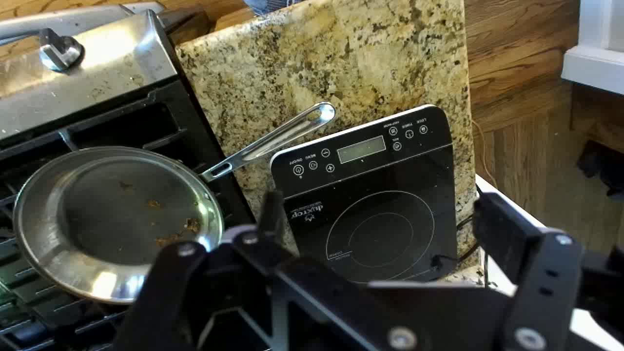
depth reading for the black induction cooktop at <375, 195>: 58.8 cm
depth reading for the granite counter at <341, 64>: 54.0 cm
depth reading for the spot at pixel <237, 270>: 11.2 cm
depth reading for the steel pan at <119, 224>: 54.8 cm
